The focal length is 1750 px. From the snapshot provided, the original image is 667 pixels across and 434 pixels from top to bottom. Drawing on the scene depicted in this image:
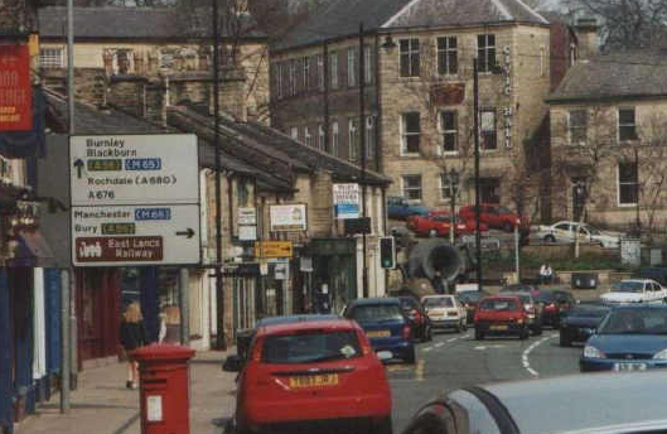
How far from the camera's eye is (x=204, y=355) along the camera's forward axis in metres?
46.6

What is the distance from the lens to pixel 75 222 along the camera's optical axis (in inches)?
840

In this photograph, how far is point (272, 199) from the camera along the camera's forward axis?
202 feet

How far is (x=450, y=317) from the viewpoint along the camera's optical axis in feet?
197

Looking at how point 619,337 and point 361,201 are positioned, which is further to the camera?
point 361,201

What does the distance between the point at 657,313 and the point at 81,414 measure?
938 centimetres

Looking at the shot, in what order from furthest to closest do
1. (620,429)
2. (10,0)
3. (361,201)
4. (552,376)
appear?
(361,201), (10,0), (552,376), (620,429)

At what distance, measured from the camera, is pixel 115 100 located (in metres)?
52.3

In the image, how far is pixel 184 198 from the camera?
21583 mm

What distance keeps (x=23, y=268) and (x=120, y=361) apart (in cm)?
1672

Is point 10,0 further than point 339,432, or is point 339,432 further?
point 10,0

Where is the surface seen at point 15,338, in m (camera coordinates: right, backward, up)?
(-4.78, -26.25, -1.83)

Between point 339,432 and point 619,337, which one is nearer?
point 339,432

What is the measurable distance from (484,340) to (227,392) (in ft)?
70.4

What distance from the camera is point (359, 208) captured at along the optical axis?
67.7 metres

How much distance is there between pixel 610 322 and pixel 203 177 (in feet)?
73.8

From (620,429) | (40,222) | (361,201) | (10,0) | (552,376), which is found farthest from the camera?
(361,201)

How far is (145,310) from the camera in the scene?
4547 cm

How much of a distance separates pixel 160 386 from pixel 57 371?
56.5 feet

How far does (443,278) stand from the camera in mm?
71211

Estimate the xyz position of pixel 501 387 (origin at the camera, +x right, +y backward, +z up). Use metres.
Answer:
(0.56, -5.81, -0.57)

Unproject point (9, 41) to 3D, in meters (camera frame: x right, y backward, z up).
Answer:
(-3.59, -19.33, 1.95)

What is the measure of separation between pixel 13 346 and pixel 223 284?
82.6 ft
